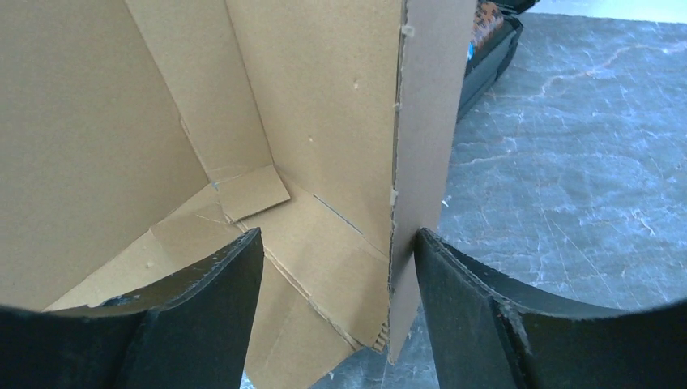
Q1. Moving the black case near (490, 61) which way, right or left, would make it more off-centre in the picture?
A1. Right.

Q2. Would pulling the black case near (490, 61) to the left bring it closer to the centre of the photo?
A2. Yes.

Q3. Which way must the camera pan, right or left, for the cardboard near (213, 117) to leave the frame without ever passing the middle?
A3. Right.

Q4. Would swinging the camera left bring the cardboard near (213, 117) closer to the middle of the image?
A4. Yes.

